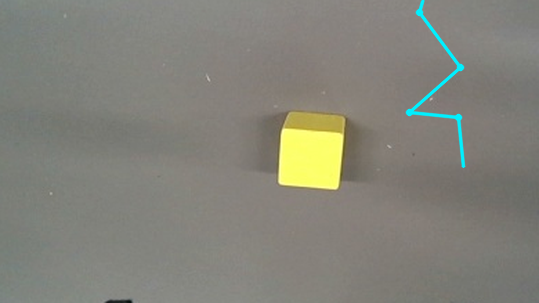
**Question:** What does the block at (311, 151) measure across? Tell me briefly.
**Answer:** 5.1 centimetres or so.

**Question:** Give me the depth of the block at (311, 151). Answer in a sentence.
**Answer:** The depth is 42.7 centimetres.

